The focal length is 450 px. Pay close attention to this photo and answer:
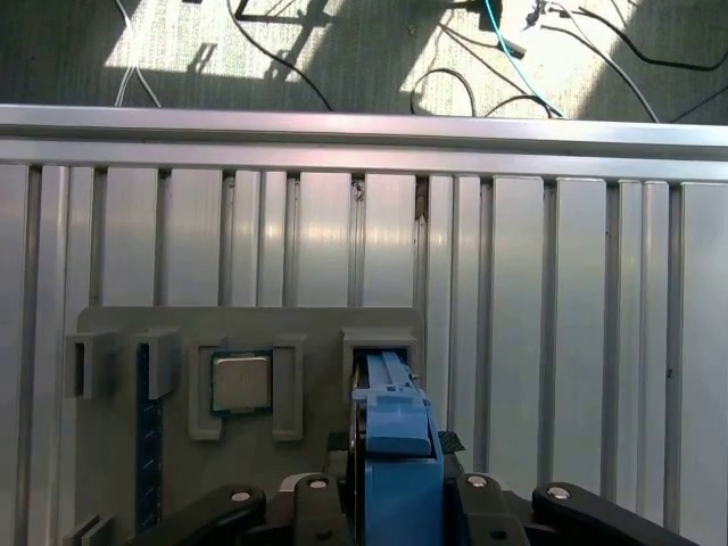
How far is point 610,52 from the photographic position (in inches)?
45.01

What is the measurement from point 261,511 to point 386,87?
3.798 feet

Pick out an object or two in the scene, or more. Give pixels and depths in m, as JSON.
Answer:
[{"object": "blue strip", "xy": [145, 455], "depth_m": 0.247}, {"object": "holder", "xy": [307, 323], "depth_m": 0.268}, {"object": "small square silver chip", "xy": [241, 382], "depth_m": 0.257}, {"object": "disk", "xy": [394, 438], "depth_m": 0.121}]

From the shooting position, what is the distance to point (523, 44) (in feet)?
3.72

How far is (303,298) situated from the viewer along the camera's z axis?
276 mm

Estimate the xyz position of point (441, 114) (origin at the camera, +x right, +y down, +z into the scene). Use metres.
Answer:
(0.202, -0.411, 1.129)

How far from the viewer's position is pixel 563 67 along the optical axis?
1138mm

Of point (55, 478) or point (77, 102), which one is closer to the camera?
point (55, 478)

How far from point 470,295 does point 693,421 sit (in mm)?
161

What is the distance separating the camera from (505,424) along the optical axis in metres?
0.28

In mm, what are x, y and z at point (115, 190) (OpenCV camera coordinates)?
(-152, -54, 278)

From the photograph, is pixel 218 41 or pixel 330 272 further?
pixel 218 41

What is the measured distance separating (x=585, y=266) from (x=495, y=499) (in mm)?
217

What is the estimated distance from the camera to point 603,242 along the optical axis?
0.919 ft

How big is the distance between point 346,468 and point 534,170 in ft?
0.74

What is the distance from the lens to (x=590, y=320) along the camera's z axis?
0.917 ft

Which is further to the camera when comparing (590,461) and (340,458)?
(590,461)

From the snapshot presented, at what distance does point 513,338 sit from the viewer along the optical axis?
279 mm
